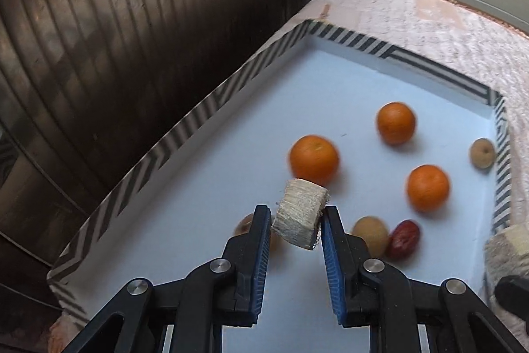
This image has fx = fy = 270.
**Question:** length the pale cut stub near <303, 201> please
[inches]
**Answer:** 1.1 in

